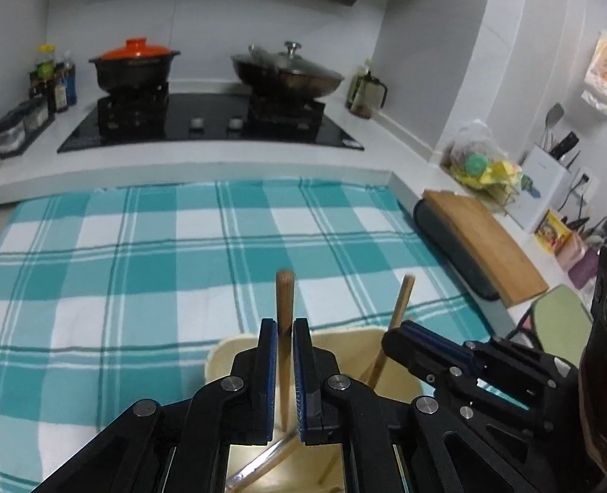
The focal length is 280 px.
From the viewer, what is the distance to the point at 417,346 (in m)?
0.132

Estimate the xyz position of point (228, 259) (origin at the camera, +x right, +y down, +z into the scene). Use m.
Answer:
(-0.109, 0.019, 0.401)

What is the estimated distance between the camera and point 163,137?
521mm

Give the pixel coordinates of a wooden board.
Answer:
(487, 245)

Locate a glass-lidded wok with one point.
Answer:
(289,72)

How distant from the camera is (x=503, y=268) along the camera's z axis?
1.439 feet

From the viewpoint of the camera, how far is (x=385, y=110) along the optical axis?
959mm

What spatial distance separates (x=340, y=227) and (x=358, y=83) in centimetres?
75.9

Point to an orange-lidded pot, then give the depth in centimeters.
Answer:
(135, 65), 47.4 centimeters

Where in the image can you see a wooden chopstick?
(284, 314)

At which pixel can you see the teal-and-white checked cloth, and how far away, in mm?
(123, 272), 334 mm

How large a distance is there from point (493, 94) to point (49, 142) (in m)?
1.265

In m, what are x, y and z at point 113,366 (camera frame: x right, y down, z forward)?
(-0.208, 0.133, 0.242)

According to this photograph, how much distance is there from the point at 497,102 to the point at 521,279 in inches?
24.69

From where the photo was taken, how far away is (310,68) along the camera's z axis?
0.636 m

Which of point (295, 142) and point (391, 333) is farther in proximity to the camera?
point (295, 142)

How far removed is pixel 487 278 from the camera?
42.7cm

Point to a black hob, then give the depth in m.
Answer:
[211,125], 0.606 m

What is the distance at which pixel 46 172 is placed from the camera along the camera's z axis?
365mm

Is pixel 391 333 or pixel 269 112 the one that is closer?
pixel 391 333

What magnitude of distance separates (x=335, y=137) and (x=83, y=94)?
891 mm

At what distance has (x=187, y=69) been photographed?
79.5 cm

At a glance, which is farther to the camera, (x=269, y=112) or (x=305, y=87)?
(x=269, y=112)
